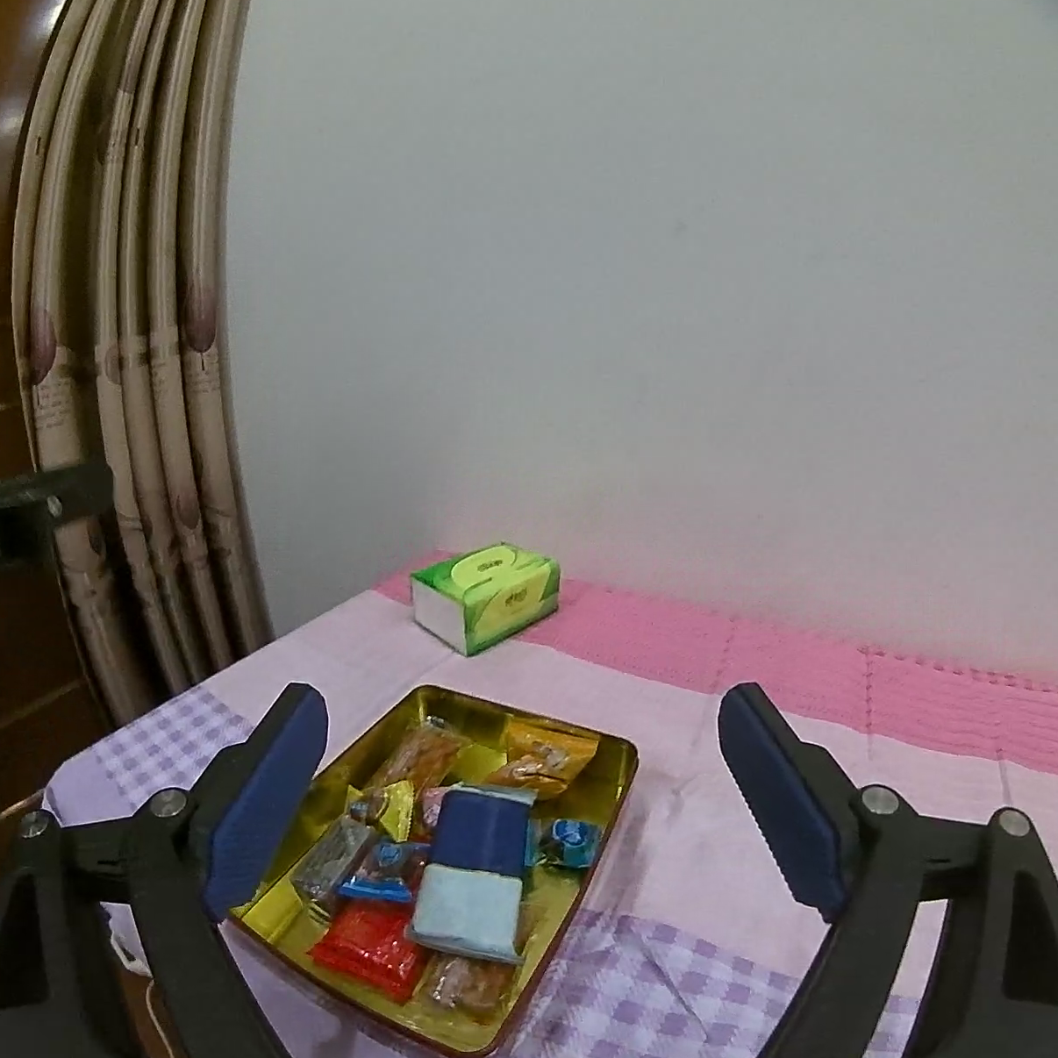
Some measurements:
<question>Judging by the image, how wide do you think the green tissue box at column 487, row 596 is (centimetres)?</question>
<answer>10.5</answer>
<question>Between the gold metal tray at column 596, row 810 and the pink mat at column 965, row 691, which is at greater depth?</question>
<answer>pink mat</answer>
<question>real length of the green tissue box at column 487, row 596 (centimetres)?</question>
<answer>16.4</answer>
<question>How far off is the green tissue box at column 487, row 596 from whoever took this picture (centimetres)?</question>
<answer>52.8</answer>
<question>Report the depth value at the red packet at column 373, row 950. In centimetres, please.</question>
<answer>22.6</answer>
